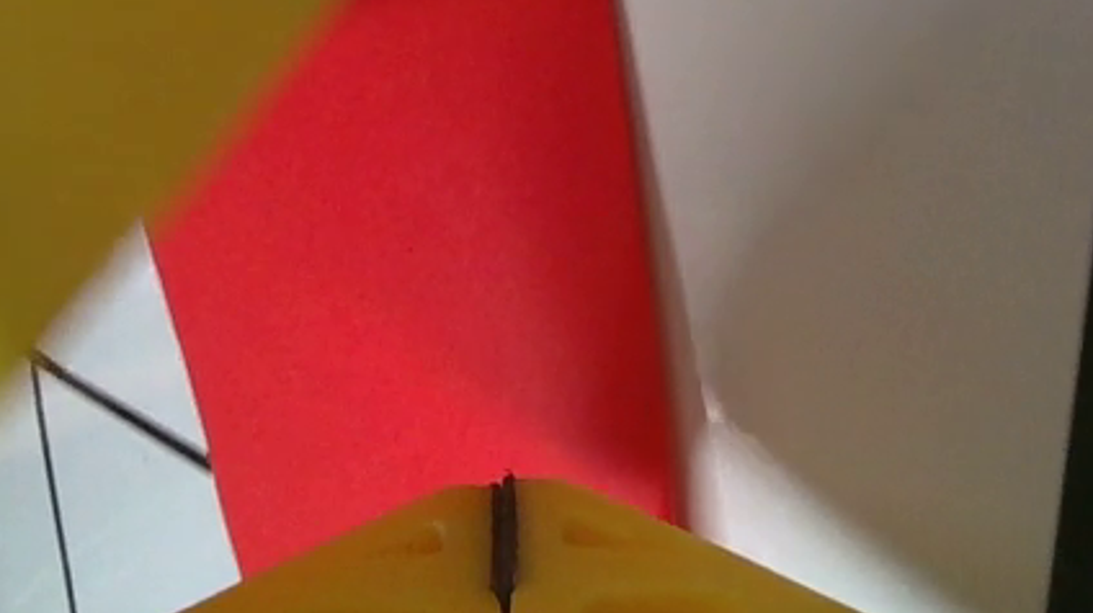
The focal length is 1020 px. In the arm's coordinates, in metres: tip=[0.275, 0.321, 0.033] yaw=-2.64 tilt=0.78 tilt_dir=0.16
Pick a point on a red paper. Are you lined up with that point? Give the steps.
Red paper: at (413, 302)
Spot straight below the gripper: (643, 451)
Gap right in the picture ≈ -0.035 m
Gap up in the picture ≈ 0.009 m
Picture right, in the arm's axes = (cos(yaw), sin(yaw)) = (cos(-2.64), sin(-2.64)) = (-0.877, -0.481)
Picture up, in the arm's axes = (-sin(yaw), cos(yaw)) = (0.481, -0.877)
Move = gap right × picture right + gap up × picture up = -0.035 × (-0.877, -0.481) + 0.009 × (0.481, -0.877) = (0.035, 0.009) m
Target = tip + move = (0.275, 0.321) + (0.035, 0.009) = (0.310, 0.330) m
Length of the move = √(0.035² + 0.009²) = 0.036 m
Lined up (within 0.02 m)? 0.036 ≥ 0.02, so no
